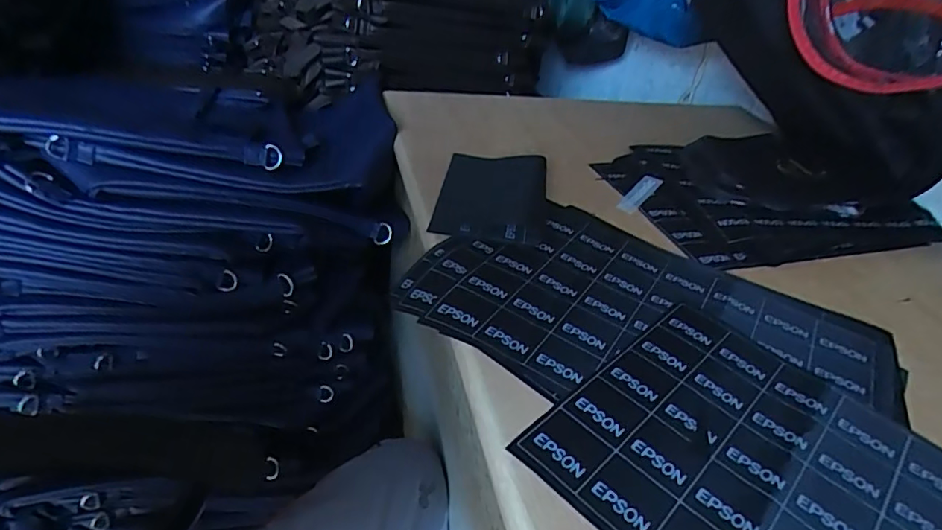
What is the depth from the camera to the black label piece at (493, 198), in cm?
54.5
